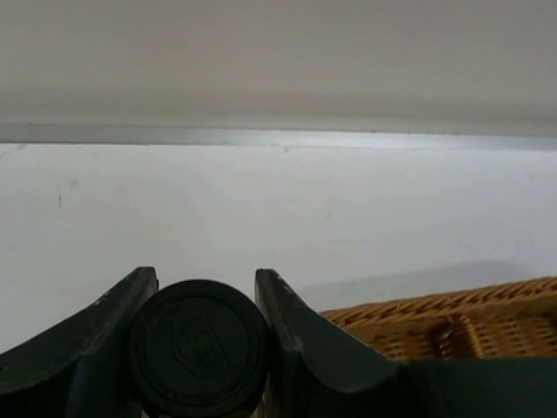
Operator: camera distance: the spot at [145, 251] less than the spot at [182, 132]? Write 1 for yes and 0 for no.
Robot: 1
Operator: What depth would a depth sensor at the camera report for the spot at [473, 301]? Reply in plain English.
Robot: The spot at [473, 301] sits about 39.0 centimetres away.
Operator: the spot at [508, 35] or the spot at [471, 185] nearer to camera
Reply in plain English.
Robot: The spot at [508, 35].
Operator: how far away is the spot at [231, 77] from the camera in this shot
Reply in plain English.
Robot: The camera is 46.8 centimetres from the spot at [231, 77].
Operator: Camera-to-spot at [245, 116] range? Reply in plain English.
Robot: Roughly 52.2 centimetres.
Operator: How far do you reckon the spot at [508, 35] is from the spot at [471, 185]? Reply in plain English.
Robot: My estimate is 14.4 centimetres.
